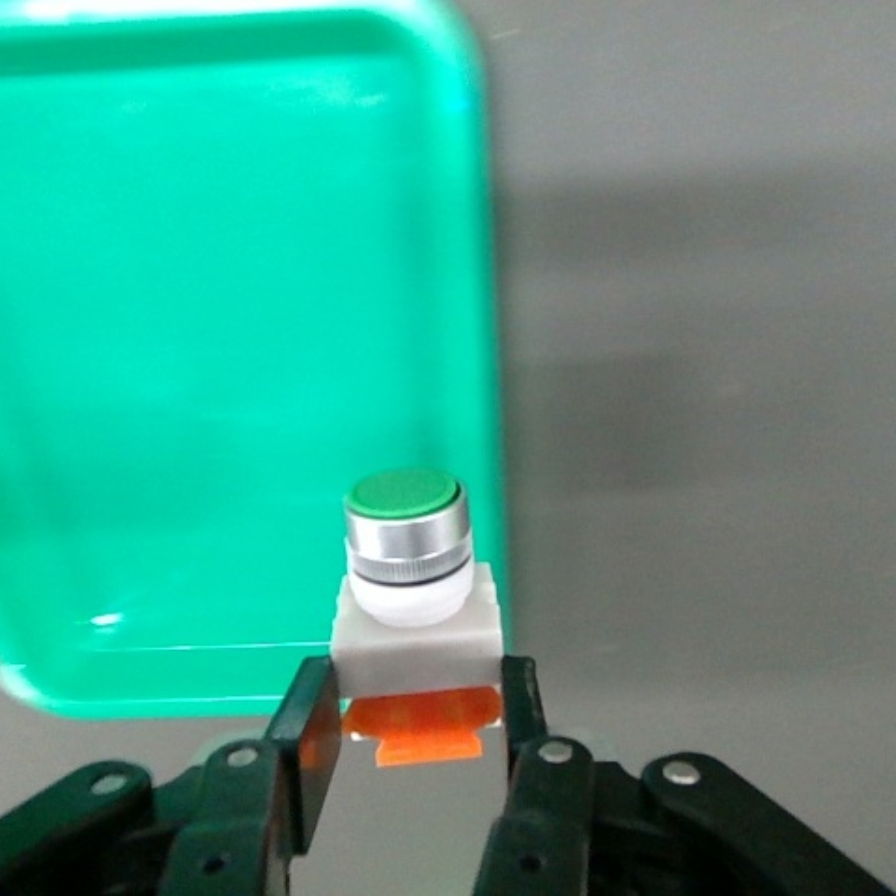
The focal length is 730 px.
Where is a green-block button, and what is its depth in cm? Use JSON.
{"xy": [398, 493], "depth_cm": 15.7}
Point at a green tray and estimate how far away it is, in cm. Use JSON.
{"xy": [180, 284], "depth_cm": 31.1}
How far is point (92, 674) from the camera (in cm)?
39.8
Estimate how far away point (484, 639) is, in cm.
15.3
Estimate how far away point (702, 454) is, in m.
0.344
